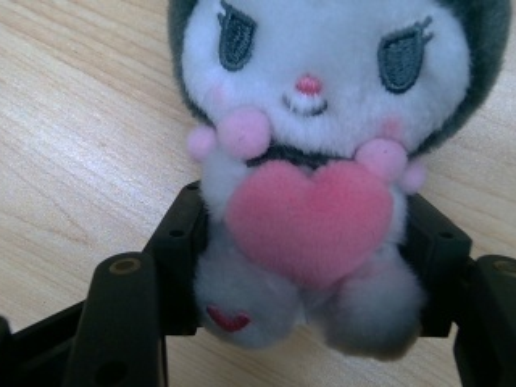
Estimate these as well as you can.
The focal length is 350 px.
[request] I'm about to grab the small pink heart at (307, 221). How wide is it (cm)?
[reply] 3.0 cm.
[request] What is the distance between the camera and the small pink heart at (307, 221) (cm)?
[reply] 6.9 cm.
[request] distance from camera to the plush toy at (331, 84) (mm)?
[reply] 67 mm.
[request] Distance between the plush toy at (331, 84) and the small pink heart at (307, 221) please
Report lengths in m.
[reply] 0.027 m.
